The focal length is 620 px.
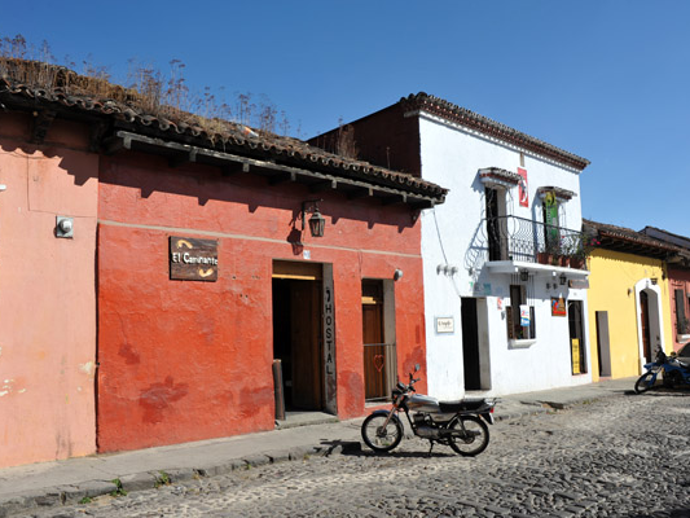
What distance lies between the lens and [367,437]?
8401 mm

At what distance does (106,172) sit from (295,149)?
297cm

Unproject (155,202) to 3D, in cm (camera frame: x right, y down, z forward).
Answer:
(-264, -79, 863)

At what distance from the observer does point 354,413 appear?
11.0 metres

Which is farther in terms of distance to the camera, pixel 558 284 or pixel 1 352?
pixel 558 284

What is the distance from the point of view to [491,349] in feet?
46.7

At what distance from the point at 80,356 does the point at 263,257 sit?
325 cm

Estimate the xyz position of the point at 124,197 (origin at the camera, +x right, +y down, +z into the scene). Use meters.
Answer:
(-2.96, -0.83, 8.29)

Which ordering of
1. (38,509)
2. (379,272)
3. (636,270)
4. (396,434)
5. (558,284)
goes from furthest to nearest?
(636,270) > (558,284) > (379,272) > (396,434) > (38,509)

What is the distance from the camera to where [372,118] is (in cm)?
1437

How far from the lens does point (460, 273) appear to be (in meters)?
13.8

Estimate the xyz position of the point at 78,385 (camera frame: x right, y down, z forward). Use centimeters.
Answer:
(-330, 156, 762)

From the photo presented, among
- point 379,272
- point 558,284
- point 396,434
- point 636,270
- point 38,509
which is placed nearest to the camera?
point 38,509

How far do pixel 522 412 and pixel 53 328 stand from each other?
8622 mm

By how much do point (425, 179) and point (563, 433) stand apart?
5.81 meters

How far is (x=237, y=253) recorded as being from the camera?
376 inches

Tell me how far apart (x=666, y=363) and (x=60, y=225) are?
46.9 feet

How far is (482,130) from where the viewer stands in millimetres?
14856

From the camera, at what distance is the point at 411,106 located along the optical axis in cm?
1331

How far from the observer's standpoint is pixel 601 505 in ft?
18.3

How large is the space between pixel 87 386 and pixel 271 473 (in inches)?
101

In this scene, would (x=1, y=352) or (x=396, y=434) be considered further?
(x=396, y=434)

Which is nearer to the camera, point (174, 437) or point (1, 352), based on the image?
point (1, 352)
